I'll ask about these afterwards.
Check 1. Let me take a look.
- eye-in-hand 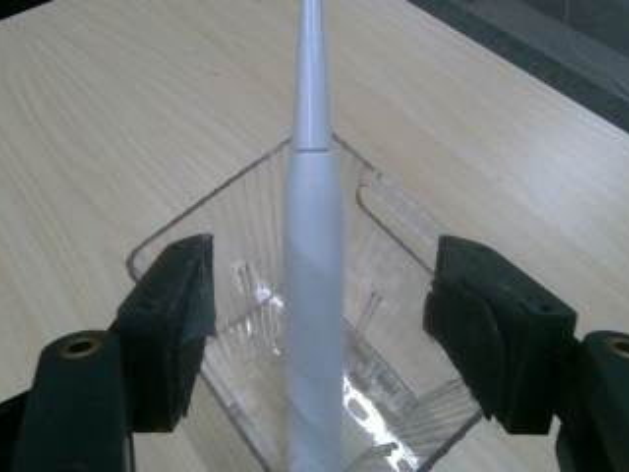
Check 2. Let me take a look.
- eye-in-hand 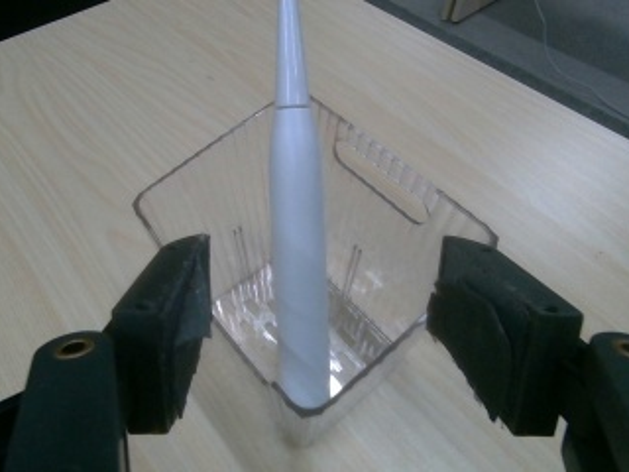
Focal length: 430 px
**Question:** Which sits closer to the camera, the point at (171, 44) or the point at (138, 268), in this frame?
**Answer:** The point at (138, 268).

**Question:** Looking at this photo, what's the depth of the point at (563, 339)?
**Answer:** Approximately 7.1 centimeters.

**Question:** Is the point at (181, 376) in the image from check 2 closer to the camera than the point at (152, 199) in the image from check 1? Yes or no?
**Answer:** Yes.

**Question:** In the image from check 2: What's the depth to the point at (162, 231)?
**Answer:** Approximately 17.8 centimeters.

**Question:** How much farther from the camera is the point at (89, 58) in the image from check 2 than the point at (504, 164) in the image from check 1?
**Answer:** 7.6 centimeters.

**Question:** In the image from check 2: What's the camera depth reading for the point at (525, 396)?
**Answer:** Approximately 7.3 centimeters.

